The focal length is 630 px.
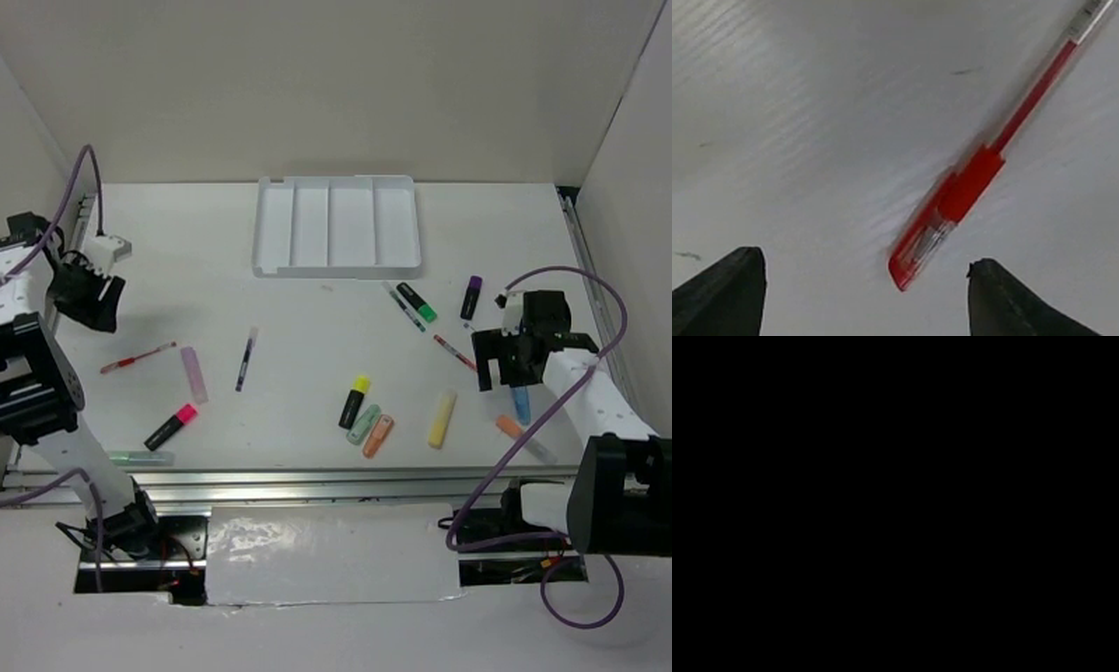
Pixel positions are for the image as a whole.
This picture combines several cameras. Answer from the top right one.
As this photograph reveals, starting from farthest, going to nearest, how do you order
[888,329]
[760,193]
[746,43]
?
1. [888,329]
2. [760,193]
3. [746,43]

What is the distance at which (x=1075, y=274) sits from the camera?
0.826 feet

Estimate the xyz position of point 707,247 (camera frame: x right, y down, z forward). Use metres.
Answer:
(-0.073, 0.031, 0.242)

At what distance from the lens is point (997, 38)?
212 mm

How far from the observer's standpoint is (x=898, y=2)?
0.206 metres

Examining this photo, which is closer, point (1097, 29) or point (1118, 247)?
point (1097, 29)

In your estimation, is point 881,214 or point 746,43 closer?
point 746,43

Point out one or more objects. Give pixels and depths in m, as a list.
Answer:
- red pen (1024, 115): 0.222 m

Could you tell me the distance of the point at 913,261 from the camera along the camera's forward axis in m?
0.240

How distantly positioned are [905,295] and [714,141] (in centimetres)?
9.7

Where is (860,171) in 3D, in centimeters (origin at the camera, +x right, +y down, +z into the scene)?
(-1.3, 0.1, 23.1)

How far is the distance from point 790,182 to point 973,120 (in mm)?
71

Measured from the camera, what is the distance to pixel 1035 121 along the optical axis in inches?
8.84

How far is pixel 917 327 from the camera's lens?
0.853 ft

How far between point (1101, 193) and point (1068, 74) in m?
0.050

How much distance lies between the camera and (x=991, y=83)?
218 mm

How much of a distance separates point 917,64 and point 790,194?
6.8cm

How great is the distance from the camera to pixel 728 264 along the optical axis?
0.132m
